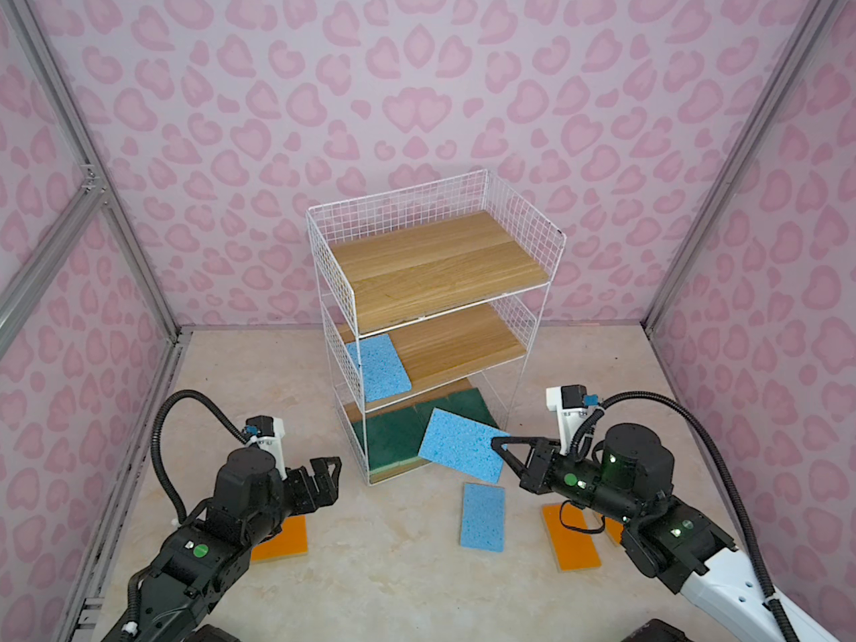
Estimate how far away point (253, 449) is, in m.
0.617
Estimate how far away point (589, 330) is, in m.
1.228
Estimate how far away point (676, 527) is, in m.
0.543
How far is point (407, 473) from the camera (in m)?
0.974
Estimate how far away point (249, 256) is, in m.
1.111
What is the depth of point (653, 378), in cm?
114.1
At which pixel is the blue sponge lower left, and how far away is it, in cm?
(383, 372), 80.4 cm
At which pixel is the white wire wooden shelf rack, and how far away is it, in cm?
(424, 290), 70.0 cm
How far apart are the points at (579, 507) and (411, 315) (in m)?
0.327
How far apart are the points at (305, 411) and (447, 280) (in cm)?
50.0
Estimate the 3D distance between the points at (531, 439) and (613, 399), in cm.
11.6
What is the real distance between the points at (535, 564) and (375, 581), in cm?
27.8
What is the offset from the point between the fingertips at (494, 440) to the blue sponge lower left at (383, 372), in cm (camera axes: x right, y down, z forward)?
-16.0, -9.8, 8.0
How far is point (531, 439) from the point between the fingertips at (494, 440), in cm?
6.6
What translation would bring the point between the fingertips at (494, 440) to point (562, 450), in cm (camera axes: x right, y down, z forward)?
6.9, 0.0, -8.5
